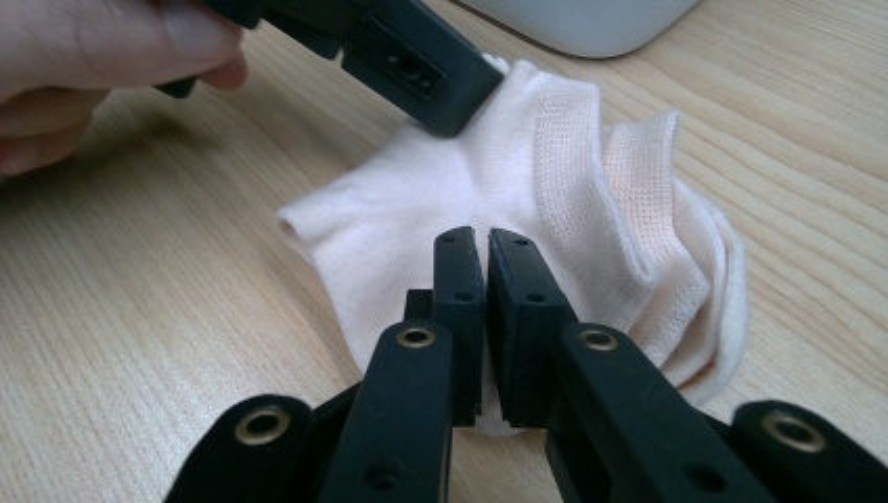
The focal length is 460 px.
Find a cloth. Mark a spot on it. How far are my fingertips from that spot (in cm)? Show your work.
Where the fingertips would meet: at (479, 277), depth ≈ 11.2 cm
Cloth: at (562, 179), depth ≈ 10.2 cm
Ahead = object depth − fingertip depth = 10.2 − 11.2 = -1.0 cm
Right of the fingertips ≈ 1.8 cm
Down from the fingertips ≈ -2.3 cm
Straight-line distance = √(ahead² + right² + down²) = √((-1.0)² + 1.8² + (-2.3)²) = 3.1 cm
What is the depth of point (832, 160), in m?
0.144
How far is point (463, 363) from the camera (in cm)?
7.6
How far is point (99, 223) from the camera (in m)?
0.137
